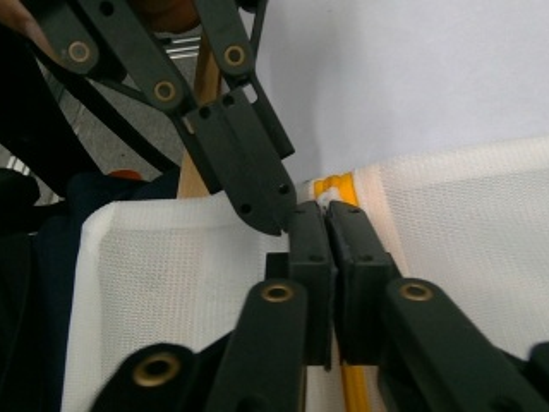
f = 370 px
### How much farther off is point (345, 62) than point (436, 332) in inches?
3.9

### Give the depth of point (506, 227) relative to the camera. (Unit: inches)
4.0

### Depth-wise, which is further back, point (136, 222) or point (337, 59)?
point (337, 59)

### Point (512, 174) or point (316, 36): which one is nearer the camera?
point (512, 174)

